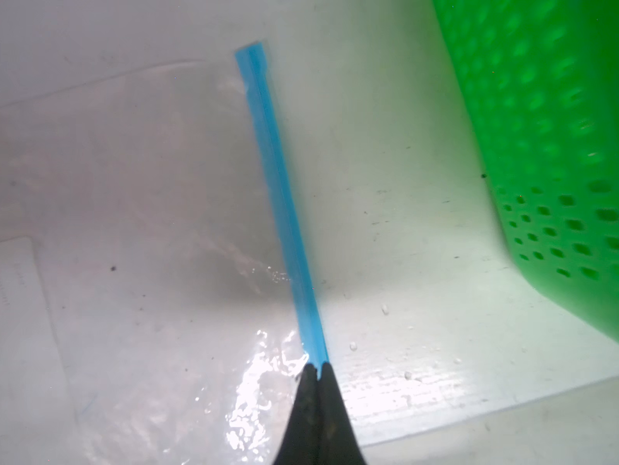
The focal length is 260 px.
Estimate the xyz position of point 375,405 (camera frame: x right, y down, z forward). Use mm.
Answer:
(34, 85, 137)

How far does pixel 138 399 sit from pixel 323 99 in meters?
0.174

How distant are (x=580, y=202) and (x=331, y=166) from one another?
0.302ft

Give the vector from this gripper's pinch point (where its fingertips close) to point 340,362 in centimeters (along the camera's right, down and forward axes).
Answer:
(1.4, 1.5, 4.1)

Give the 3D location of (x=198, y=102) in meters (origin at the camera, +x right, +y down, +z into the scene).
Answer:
(-0.056, -0.062, 0.133)

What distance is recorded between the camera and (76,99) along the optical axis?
0.134 m

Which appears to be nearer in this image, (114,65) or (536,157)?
(536,157)

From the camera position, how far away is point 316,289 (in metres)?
0.135

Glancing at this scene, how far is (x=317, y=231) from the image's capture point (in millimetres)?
134

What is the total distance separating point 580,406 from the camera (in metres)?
0.133

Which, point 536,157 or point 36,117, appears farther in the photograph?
point 36,117

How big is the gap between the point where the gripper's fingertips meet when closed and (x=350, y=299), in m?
0.046

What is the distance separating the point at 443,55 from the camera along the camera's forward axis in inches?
4.98

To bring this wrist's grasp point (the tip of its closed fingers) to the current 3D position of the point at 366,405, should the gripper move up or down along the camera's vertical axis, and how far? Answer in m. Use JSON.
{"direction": "down", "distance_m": 0.036}

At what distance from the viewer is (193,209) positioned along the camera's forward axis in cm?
13.5

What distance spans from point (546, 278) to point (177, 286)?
166 millimetres

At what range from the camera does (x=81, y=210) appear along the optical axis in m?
0.137

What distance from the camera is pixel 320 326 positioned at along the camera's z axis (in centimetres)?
13.6

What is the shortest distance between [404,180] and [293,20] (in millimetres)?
93

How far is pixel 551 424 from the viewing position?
13.4cm

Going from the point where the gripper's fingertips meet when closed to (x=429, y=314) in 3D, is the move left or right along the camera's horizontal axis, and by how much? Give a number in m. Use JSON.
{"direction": "right", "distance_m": 0.060}

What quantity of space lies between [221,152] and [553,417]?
0.702ft

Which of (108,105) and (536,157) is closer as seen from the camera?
(536,157)

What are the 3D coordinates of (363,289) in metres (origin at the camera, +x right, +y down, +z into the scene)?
(0.028, 0.027, 0.134)
